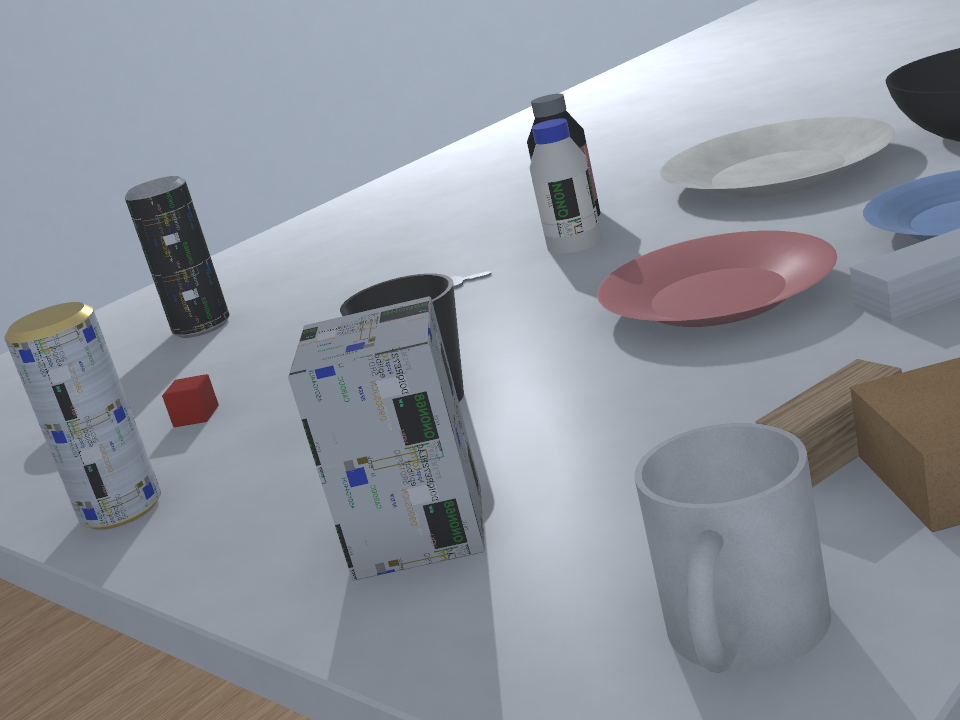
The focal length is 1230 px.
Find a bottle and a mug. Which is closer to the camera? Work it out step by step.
Bottle: at (563, 190), depth ≈ 103.2 cm
Mug: at (737, 542), depth ≈ 47.4 cm
Depths: 47.4 < 103.2
Answer: mug
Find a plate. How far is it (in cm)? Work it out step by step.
Location: (777, 156)
Opposite edges: (664, 179), (893, 137)
Apparent span = √((893 − 664)² + (179 − 137)²) = 233 px
Real span ≈ 20.0 cm
Distance from the camera = focal length × real span ÷ apparent span = 1230 × 20.0 ÷ 233 = 105.6 cm
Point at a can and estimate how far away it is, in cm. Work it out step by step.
Location: (177, 256)
Opposite edges: (152, 180), (203, 334)
Apparent span = √((203 − 152)² + (334 − 180)²) = 162 px
Real span ≈ 13.9 cm
Distance from the camera = focal length × real span ÷ apparent span = 1230 × 13.9 ÷ 162 = 105.5 cm
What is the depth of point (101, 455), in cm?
74.0
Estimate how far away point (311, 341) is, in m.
0.630
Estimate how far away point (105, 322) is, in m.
1.190
